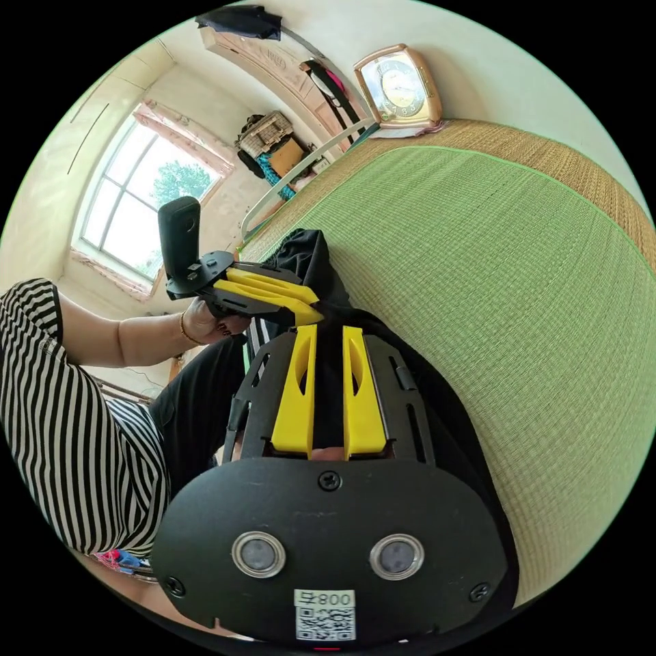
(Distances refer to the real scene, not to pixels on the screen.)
distance pixel x=277, y=407 to pixel x=381, y=236: 0.379 m.
distance pixel x=395, y=259 to pixel x=169, y=422: 0.646 m.
distance pixel x=264, y=214 to pixel x=221, y=406: 3.204 m.
pixel x=381, y=236 range from camera: 0.350 m.
pixel x=221, y=406 distance from lens: 0.436 m.
farther of pixel x=395, y=259 and pixel x=264, y=214: Pixel x=264, y=214.
